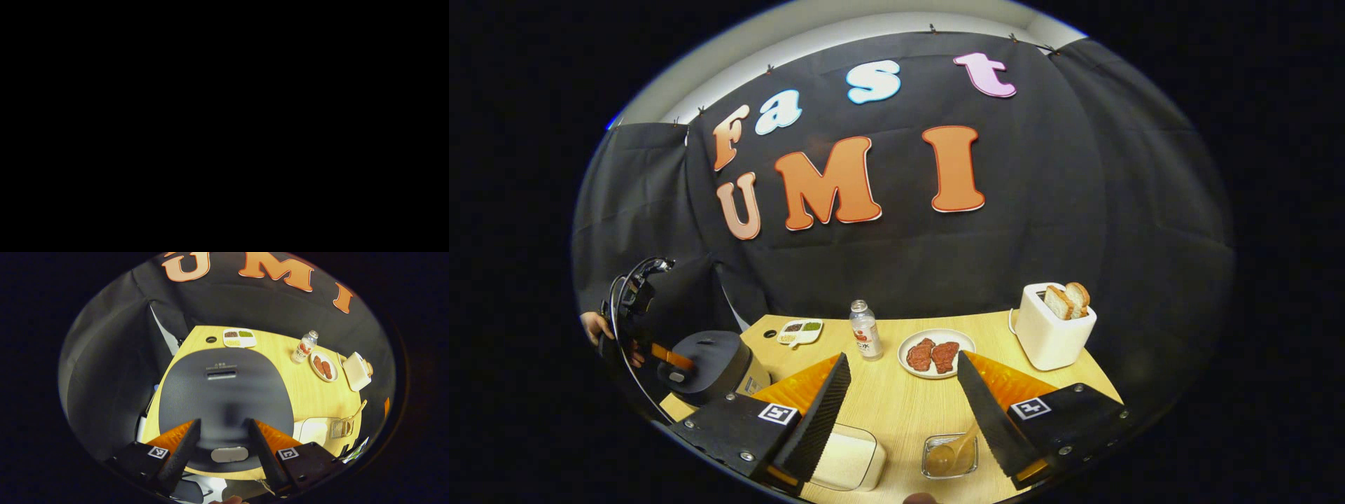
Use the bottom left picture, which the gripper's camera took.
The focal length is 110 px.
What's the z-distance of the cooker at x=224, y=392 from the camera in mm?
172 mm
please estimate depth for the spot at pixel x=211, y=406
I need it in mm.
159 mm
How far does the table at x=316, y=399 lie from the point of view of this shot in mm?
346 mm
